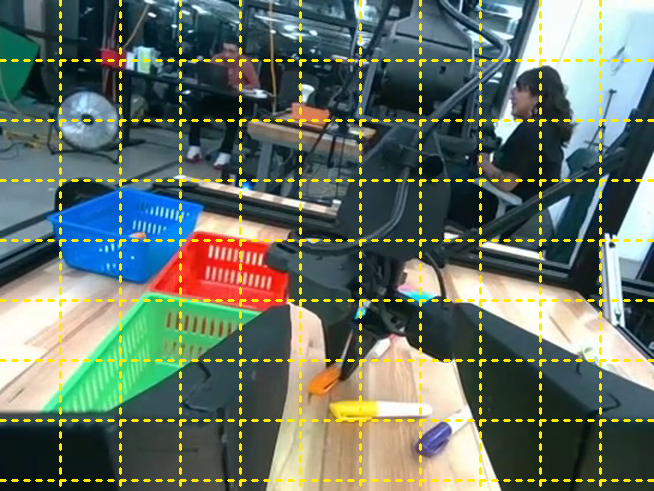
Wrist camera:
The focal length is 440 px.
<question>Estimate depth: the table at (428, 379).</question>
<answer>42cm</answer>
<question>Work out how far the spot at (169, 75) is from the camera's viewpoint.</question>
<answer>355cm</answer>
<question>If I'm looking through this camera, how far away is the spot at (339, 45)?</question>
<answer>388cm</answer>
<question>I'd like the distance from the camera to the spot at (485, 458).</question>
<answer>34cm</answer>
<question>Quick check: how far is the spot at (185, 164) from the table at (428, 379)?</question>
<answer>384cm</answer>
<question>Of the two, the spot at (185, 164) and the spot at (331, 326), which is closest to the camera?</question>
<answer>The spot at (331, 326)</answer>
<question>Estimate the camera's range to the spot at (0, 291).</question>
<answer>42cm</answer>
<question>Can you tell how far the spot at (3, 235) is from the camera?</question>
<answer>234cm</answer>
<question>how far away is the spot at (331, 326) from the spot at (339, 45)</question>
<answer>394cm</answer>
